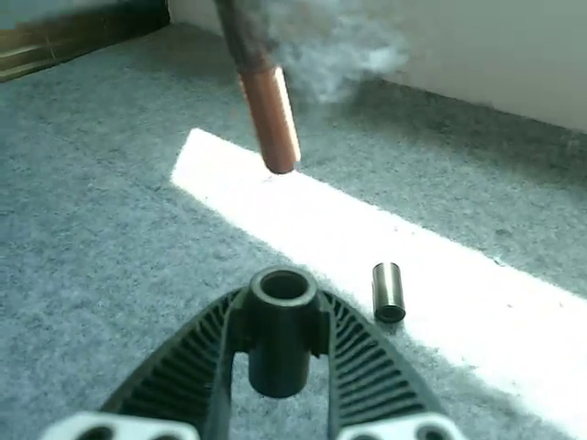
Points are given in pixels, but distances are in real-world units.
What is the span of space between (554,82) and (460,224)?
0.192m

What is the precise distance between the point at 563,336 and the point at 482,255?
0.226 ft

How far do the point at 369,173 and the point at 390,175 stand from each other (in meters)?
0.018

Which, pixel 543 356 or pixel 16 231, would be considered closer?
pixel 543 356

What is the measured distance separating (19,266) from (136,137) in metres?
0.173

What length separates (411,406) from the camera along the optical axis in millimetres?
81

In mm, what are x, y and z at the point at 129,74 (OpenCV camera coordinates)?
(-227, -189, 540)

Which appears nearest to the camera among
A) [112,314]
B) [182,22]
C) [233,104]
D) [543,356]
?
[543,356]

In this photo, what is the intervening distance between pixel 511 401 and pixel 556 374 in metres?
0.032

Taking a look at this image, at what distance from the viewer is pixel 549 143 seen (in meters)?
0.381

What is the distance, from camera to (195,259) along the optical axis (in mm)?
292

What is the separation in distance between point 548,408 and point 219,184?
27.5 centimetres

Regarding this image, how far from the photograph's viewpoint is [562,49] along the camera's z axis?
367 millimetres

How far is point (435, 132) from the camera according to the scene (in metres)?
0.403

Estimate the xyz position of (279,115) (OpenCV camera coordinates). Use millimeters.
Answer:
(-5, -23, 92)

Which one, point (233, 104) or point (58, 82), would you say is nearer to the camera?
point (233, 104)

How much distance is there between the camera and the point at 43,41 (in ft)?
1.865

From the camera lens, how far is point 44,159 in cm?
40.0

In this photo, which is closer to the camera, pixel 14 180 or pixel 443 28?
pixel 14 180

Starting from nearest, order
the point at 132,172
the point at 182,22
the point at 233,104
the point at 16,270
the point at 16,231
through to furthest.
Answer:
the point at 16,270
the point at 16,231
the point at 132,172
the point at 233,104
the point at 182,22

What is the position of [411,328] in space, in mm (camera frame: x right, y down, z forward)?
(63, 64, 244)

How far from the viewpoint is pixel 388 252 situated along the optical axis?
0.949 feet

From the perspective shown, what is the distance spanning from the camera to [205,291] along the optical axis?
27.0 cm
